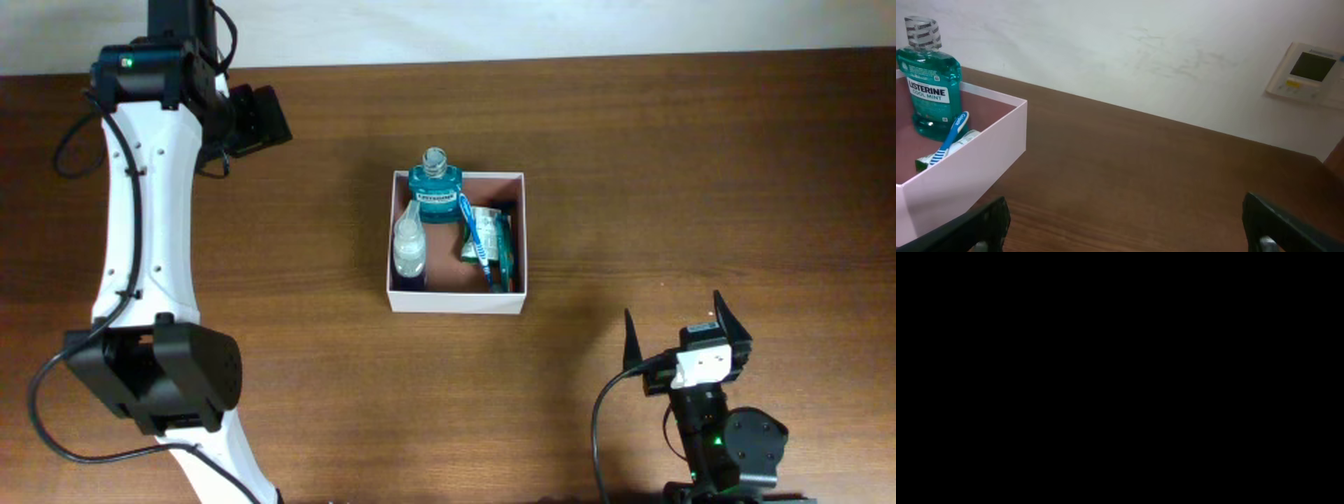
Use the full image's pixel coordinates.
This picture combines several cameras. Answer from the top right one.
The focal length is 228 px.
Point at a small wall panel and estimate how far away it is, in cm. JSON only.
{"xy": [1309, 70], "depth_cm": 52.4}
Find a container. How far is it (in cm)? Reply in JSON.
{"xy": [973, 154], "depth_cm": 24.6}
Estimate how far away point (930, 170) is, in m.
0.195
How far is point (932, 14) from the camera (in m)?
0.572
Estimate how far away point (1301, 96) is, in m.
0.556
